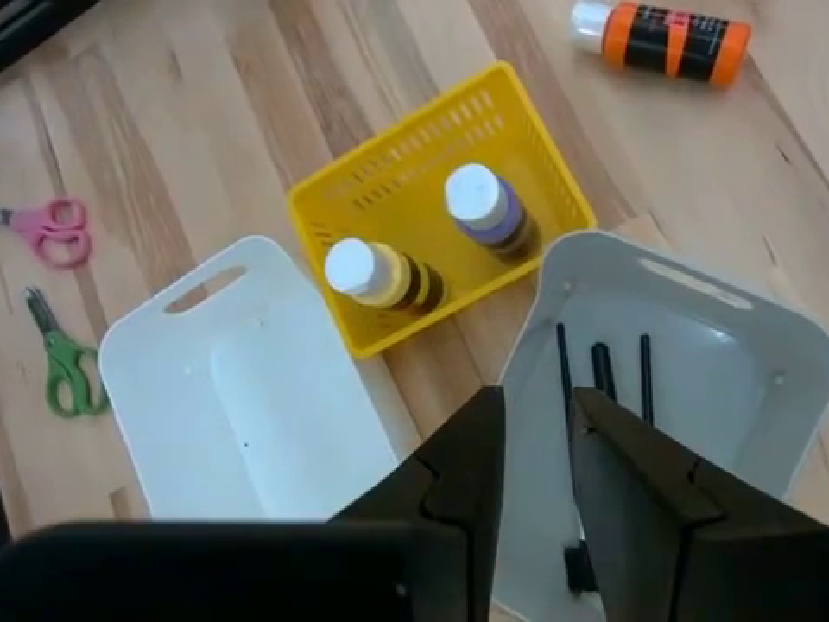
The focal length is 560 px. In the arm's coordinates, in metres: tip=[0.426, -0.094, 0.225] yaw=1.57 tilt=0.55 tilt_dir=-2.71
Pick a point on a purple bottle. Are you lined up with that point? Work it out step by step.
Purple bottle: at (487, 209)
Spot straight below the gripper: (602, 399)
Error right in the image ≈ -0.044 m
Error up in the image ≈ 0.086 m
Image right, in the arm's axes = (cos(yaw), sin(yaw)) = (cos(1.57), sin(1.57)) = (0.001, 1.000)
Image up, in the arm's axes = (-sin(yaw), cos(yaw)) = (-1.000, 0.001)
Move = error right · image right + error up · image up = -0.044 · (0.001, 1.000) + 0.086 · (-1.000, 0.001) = (-0.086, -0.044) m
Target = tip + move = (0.426, -0.094) + (-0.086, -0.044) = (0.340, -0.138) m
Distance to move = √((-0.086)² + (-0.044)²) = 0.097 m
Lined up (within 0.02 m)? 0.097 ≥ 0.02, so no
